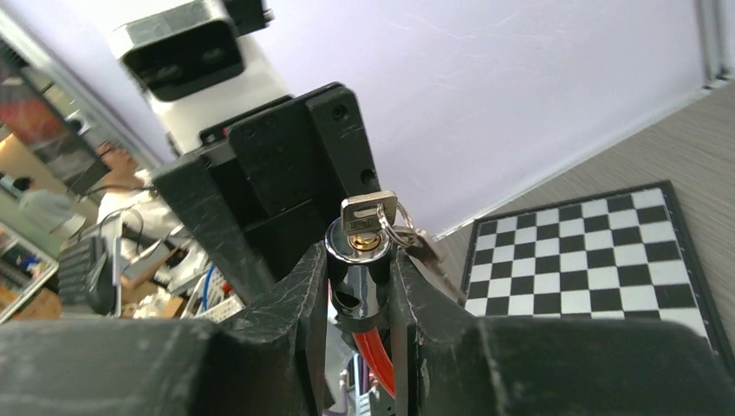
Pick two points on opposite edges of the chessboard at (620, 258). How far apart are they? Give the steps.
Real size ≈ 34.2 cm
Endpoints: (473, 227), (703, 277)
Size in the image = √((703 - 473)² + (277 - 227)²) = 235 px
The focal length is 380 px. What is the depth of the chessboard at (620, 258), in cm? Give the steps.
Distance from the camera = focal length × real size / size in the image = 380 × 34.2 / 235 = 55.3 cm
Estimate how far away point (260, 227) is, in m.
0.183
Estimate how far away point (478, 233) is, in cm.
70.6
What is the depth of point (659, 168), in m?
0.608
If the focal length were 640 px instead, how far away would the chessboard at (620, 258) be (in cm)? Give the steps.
Distance from the camera = focal length × real size / size in the image = 640 × 34.2 / 235 = 93.1 cm
